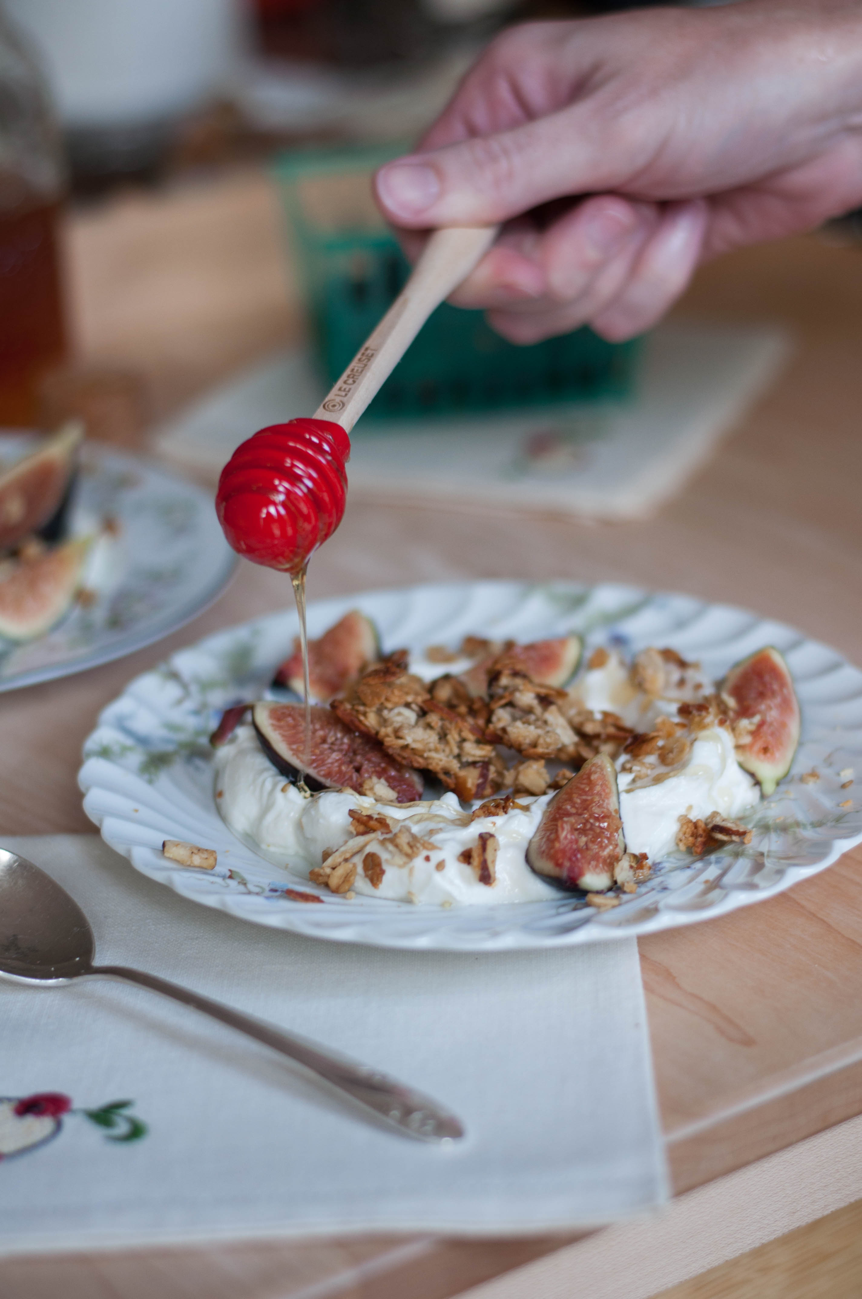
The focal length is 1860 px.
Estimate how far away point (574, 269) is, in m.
0.520
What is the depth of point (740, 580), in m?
0.534
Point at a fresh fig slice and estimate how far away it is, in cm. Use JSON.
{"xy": [330, 752], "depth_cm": 40.3}
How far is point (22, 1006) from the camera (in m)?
0.365
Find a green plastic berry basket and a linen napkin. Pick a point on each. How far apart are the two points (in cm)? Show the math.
Green plastic berry basket: at (451, 333), depth ≈ 62.7 cm
Linen napkin: at (527, 435), depth ≈ 64.1 cm
Difference across the image ≈ 4.2 cm
Depth difference = 64.1 - 62.7 = 1.4 cm
Distance = √(difference across the image² + depth difference²) = √(4.2² + 1.4²) = 4.4 cm
